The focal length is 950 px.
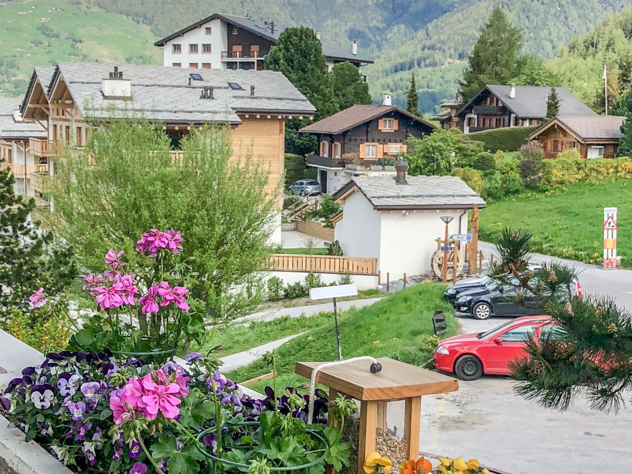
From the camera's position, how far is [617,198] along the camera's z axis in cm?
3197

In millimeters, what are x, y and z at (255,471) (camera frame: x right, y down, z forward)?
(-74, 289, 1163)

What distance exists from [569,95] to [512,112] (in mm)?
3754

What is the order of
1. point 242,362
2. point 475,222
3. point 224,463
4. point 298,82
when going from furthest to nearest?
point 298,82, point 475,222, point 242,362, point 224,463

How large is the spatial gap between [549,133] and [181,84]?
53.7 ft

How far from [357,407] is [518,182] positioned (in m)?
33.2

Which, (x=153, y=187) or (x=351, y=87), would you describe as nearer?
(x=153, y=187)

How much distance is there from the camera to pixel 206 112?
1079 inches

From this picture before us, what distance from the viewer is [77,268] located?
1796 centimetres

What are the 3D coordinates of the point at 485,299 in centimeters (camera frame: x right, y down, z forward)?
(342, 127, 1920)

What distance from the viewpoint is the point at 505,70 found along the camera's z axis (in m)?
51.0

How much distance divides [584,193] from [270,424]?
32434 millimetres

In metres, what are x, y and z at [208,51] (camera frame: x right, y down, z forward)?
(-6.28, -10.79, 55.80)

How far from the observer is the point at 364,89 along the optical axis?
46.0 metres

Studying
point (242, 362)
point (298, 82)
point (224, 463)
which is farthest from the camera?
point (298, 82)

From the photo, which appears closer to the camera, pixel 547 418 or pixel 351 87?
pixel 547 418

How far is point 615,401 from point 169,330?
219 cm

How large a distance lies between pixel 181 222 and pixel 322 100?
2715cm

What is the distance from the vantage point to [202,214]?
59.9ft

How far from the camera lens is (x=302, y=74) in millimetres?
44990

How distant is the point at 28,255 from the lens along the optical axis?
17.1 metres

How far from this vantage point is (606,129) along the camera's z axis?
37.6 m
